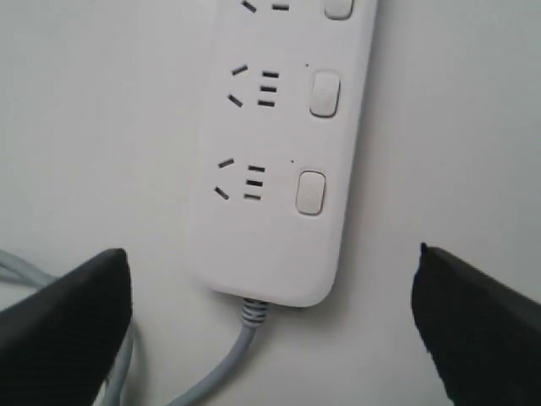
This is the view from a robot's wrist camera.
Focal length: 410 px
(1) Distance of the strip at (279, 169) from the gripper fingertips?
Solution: 7.0cm
